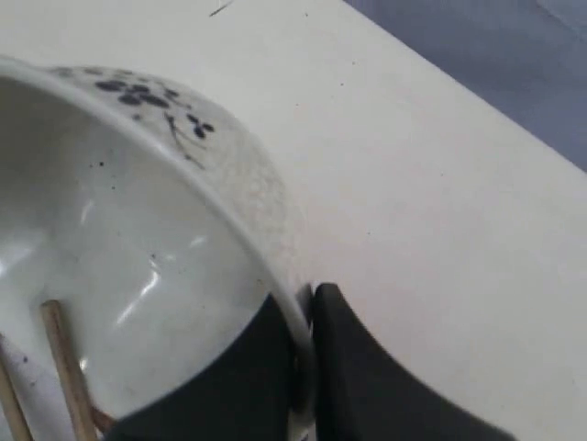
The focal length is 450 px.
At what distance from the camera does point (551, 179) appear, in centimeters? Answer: 32.7 centimeters.
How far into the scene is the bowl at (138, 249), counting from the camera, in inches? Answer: 6.6 inches.
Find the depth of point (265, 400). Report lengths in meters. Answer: 0.064 meters.
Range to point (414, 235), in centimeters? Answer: 29.7 centimeters.
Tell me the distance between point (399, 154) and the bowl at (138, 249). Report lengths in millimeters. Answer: 199 millimeters.
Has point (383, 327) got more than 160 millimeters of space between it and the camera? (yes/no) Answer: Yes.
